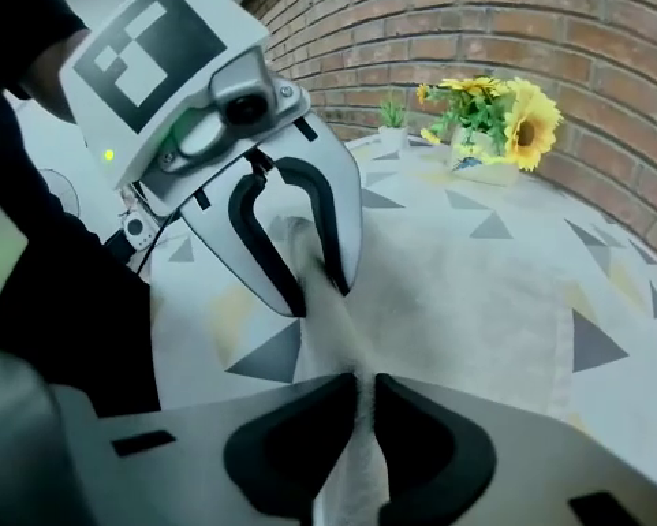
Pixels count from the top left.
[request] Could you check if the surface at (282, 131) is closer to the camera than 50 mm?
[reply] No
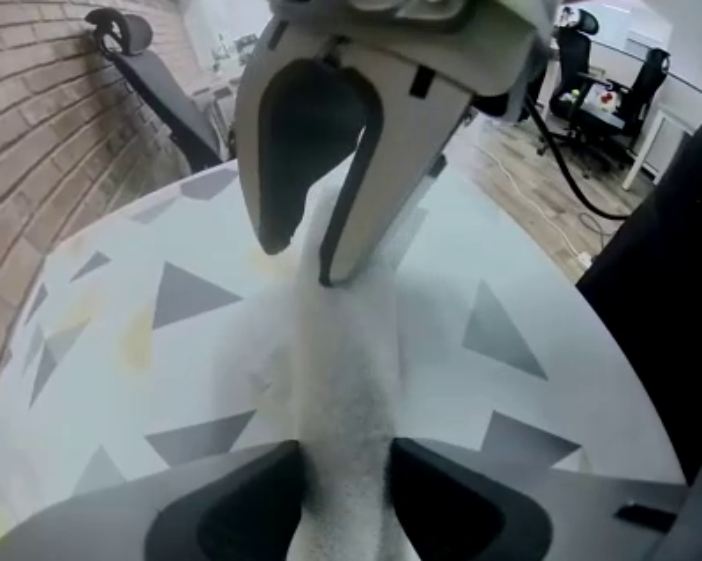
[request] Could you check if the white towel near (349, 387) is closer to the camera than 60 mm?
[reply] No
